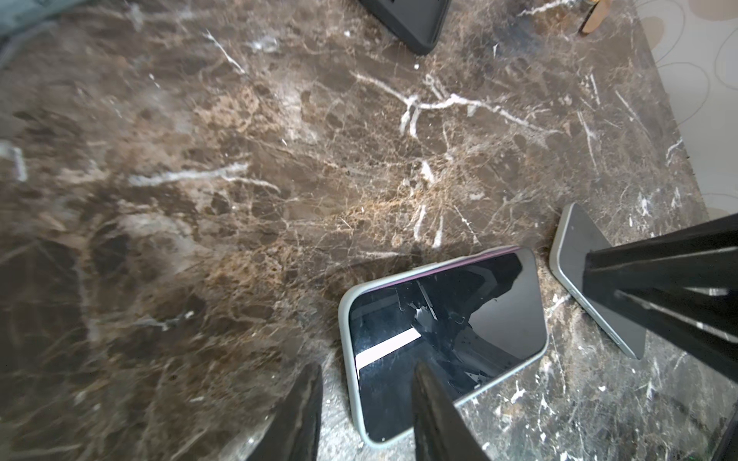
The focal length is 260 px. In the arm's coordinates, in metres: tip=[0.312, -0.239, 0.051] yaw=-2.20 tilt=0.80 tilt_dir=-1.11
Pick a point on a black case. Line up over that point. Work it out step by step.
Black case: pixel (413, 18)
Going straight down, the gripper lands at: (328, 356)
Offset right in the image ~ 0.057 m
Offset up in the image ~ 0.215 m
Image right, in the arm's axes = (cos(yaw), sin(yaw)) = (cos(-2.20), sin(-2.20)) = (-0.589, -0.808)
Image up, in the arm's axes = (-sin(yaw), cos(yaw)) = (0.808, -0.589)
Move = offset right * image right + offset up * image up = 0.057 * (-0.589, -0.808) + 0.215 * (0.808, -0.589) = (0.140, -0.173) m
Goal = tip + move = (0.312, -0.239) + (0.140, -0.173) = (0.452, -0.412) m
Length of the move = sqrt(0.140**2 + (-0.173)**2) = 0.223 m
Lined up before moving (within 0.02 m)? 0.223 >= 0.02, so no
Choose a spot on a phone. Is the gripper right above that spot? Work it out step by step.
Phone: pixel (454, 314)
Going straight down, the gripper lands at: (328, 356)
Offset right in the image ~ 0.072 m
Offset up in the image ~ 0.017 m
Image right, in the arm's axes = (cos(yaw), sin(yaw)) = (cos(-2.20), sin(-2.20)) = (-0.589, -0.808)
Image up, in the arm's axes = (-sin(yaw), cos(yaw)) = (0.808, -0.589)
Move = offset right * image right + offset up * image up = 0.072 * (-0.589, -0.808) + 0.017 * (0.808, -0.589) = (-0.029, -0.068) m
Goal = tip + move = (0.312, -0.239) + (-0.029, -0.068) = (0.283, -0.307) m
Length of the move = sqrt((-0.029)**2 + (-0.068)**2) = 0.074 m
Lined up (within 0.02 m)? 0.074 >= 0.02, so no
